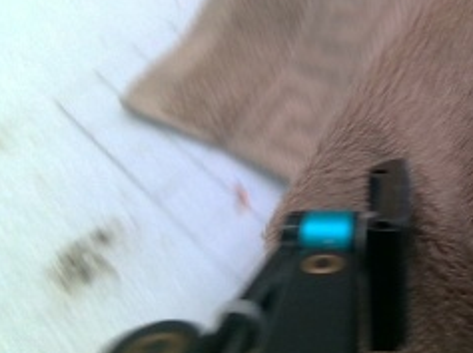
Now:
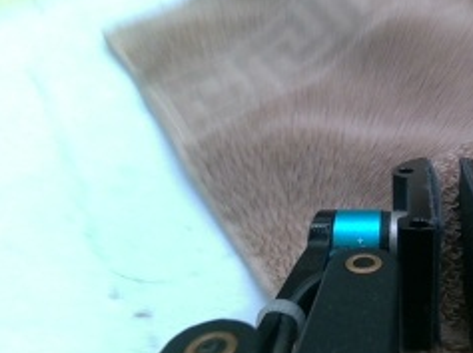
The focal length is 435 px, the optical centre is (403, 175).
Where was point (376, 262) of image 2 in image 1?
on the gripper
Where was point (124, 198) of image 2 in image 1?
out of view
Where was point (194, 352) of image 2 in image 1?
on the gripper
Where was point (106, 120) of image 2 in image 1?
out of view
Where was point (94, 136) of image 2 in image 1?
out of view
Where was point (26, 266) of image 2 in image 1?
out of view
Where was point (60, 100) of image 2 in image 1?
out of view
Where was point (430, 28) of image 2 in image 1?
out of view
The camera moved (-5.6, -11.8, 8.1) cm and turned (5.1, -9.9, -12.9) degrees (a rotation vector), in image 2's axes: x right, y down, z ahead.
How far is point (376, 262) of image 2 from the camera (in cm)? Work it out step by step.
In image 1: it moves with the camera, so can't triangulate
Depth: about 7.3 cm
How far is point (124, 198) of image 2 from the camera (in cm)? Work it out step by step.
In image 1: out of view, so can't triangulate
Depth: about 17.1 cm
